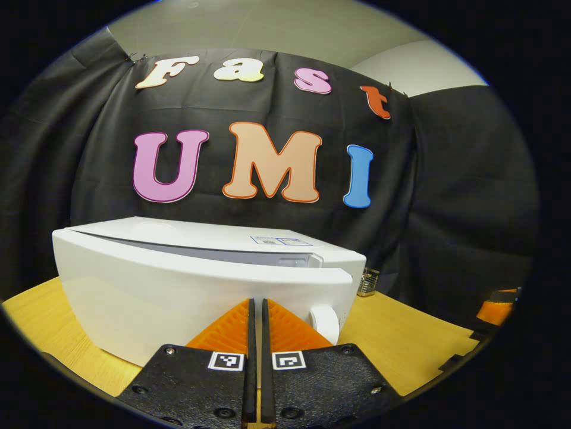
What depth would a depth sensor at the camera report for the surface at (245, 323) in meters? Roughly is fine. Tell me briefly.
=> 0.10 m.
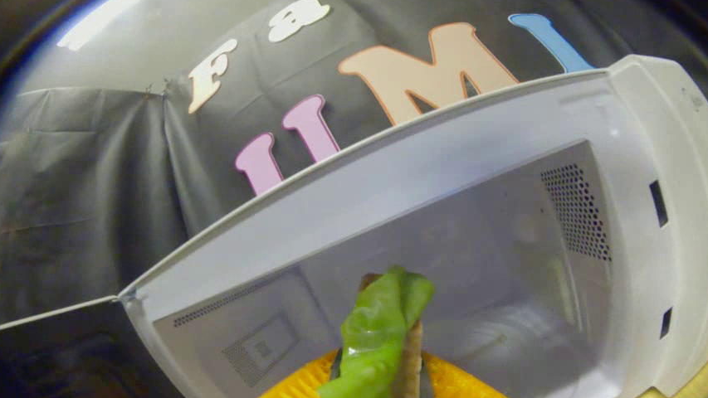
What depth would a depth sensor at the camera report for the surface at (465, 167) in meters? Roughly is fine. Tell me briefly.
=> 0.08 m.
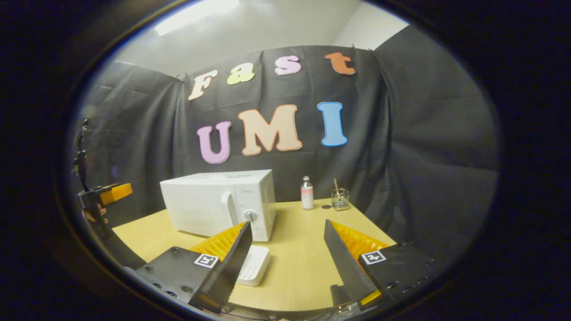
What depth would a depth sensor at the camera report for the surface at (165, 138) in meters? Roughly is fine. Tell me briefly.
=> 0.84 m.
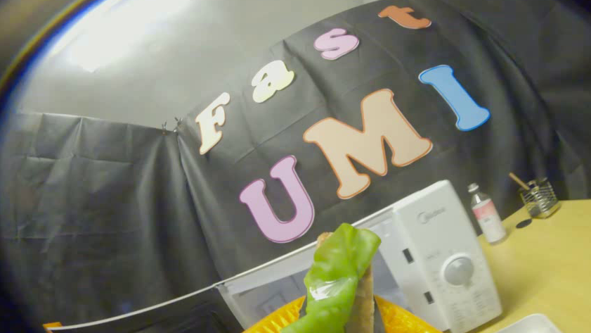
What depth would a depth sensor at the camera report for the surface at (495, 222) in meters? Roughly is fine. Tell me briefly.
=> 0.40 m.
